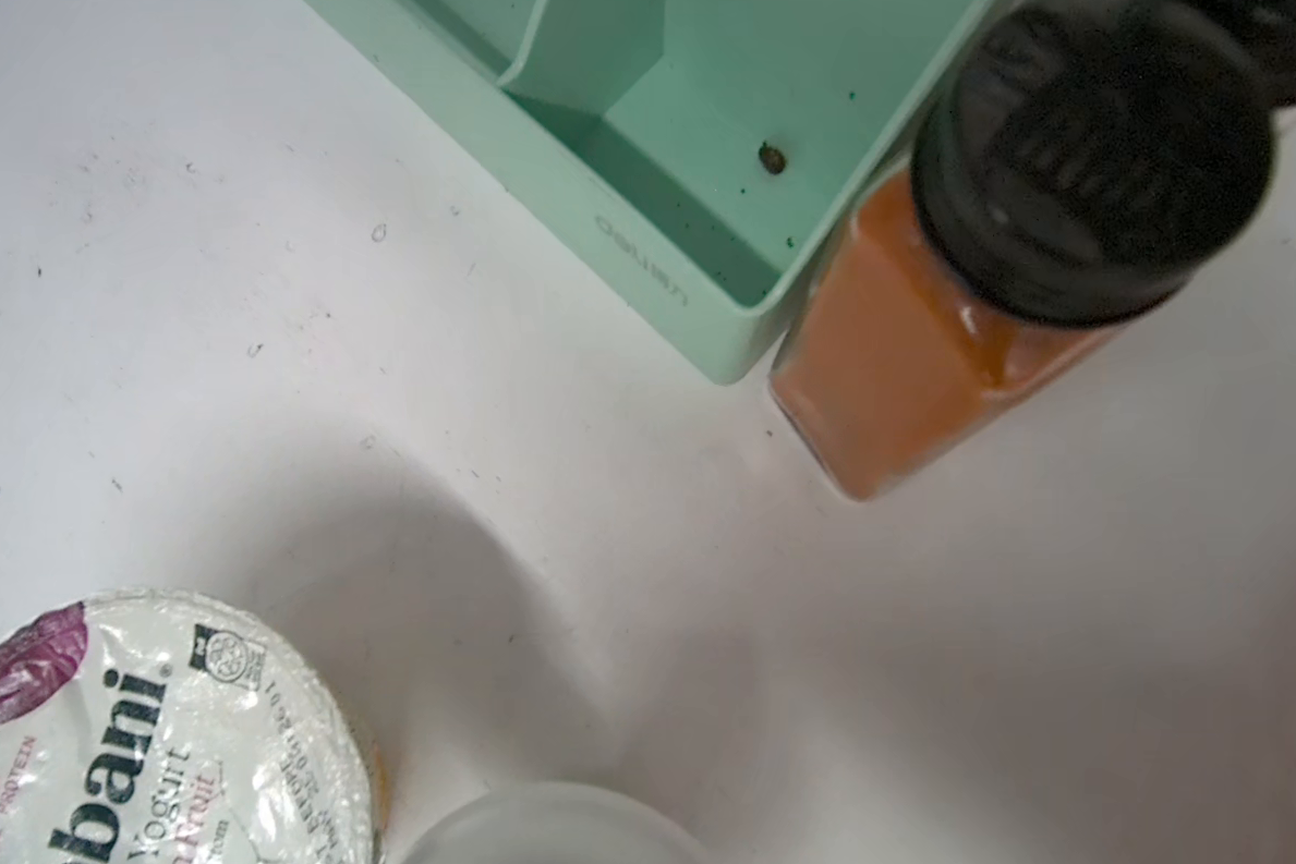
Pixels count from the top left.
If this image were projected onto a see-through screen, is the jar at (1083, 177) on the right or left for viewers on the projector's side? right
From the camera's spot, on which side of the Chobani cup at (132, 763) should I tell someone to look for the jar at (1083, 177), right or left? right
